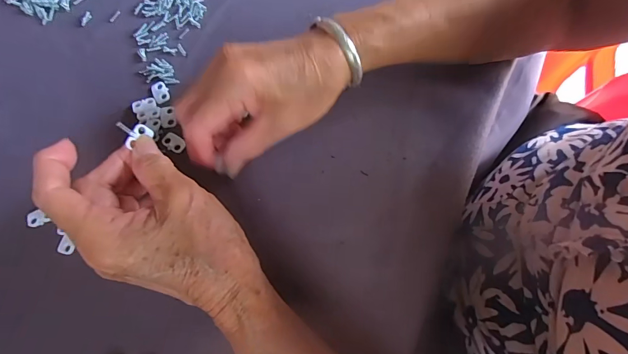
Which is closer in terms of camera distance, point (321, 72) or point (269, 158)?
point (321, 72)

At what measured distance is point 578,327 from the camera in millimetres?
202

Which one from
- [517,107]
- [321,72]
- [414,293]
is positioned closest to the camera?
[321,72]

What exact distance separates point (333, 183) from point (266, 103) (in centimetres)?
8.6

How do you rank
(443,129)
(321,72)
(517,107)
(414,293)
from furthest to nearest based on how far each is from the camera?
(517,107) → (443,129) → (414,293) → (321,72)

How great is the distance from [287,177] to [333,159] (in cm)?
4.0

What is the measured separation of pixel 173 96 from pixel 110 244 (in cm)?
16.1

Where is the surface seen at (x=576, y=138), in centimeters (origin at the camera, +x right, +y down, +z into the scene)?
(23.5, -3.4, 33.4)

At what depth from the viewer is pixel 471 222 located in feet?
1.102

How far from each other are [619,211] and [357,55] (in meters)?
0.180

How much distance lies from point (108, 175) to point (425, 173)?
22.8 cm

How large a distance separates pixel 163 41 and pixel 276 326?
261 millimetres

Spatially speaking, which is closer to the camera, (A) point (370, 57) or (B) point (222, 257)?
(B) point (222, 257)

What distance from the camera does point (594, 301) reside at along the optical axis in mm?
196

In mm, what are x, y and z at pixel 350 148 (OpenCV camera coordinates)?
(29, -23, 301)

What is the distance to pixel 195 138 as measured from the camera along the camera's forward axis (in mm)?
247

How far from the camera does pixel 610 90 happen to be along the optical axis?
404 millimetres

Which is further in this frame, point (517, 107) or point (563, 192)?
point (517, 107)

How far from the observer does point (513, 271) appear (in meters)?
0.290

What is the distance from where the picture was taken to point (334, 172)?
11.70 inches

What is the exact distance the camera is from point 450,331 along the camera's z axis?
343 mm

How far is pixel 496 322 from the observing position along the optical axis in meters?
0.292

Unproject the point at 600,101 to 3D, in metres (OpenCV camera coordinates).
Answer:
(0.316, -0.083, 0.412)
